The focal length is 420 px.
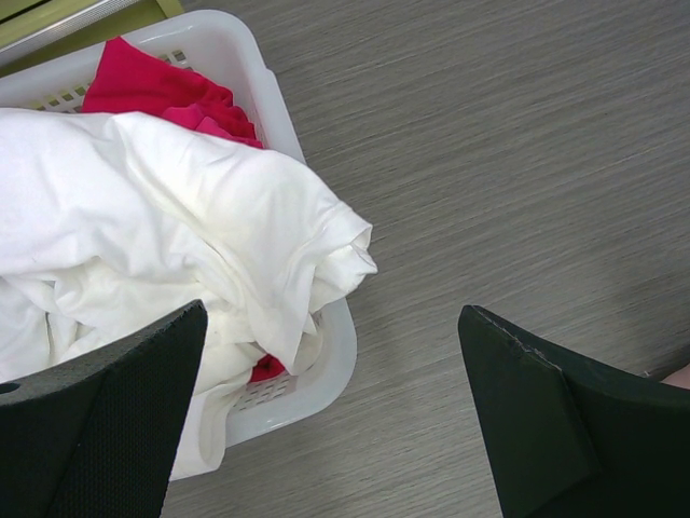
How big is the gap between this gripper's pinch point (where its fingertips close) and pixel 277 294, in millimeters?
76

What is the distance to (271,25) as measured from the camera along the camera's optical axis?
392 mm

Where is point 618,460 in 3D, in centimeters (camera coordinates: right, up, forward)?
(4.4, -3.2, 6.8)

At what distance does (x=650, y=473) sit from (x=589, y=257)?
300mm

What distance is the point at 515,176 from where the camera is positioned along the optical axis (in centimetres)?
34.3

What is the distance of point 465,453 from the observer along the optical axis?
0.989ft

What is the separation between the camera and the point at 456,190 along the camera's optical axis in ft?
1.129

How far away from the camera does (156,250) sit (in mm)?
205

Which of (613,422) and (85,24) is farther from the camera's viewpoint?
(85,24)

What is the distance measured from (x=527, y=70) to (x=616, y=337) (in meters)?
0.231

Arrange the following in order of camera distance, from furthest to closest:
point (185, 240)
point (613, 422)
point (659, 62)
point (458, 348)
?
point (659, 62) → point (458, 348) → point (185, 240) → point (613, 422)

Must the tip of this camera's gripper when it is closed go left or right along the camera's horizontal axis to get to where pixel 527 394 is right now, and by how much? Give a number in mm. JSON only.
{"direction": "right", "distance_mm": 46}

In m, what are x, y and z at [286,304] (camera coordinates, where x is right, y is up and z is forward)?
(-0.030, -0.022, 0.216)

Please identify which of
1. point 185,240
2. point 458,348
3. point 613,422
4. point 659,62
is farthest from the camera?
point 659,62

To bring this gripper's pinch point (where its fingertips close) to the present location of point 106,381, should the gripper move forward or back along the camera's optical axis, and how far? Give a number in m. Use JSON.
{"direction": "back", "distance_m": 0.064}

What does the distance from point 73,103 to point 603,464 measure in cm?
35.6

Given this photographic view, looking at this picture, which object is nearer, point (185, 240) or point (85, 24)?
point (185, 240)

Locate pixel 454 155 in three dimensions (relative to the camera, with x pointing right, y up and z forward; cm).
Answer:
(9.0, 8.7, 35.1)

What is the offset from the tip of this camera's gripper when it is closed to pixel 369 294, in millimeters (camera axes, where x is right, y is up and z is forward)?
(22, -7, 182)

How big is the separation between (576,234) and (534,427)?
0.910 feet

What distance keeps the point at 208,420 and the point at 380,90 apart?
296mm

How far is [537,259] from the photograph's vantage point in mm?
327

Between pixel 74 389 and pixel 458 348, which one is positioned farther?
pixel 458 348

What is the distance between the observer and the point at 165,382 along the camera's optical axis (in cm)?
11.4

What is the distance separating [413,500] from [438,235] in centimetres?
19.5

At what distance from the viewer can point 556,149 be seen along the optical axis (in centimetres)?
34.5

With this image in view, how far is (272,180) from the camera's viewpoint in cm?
22.5
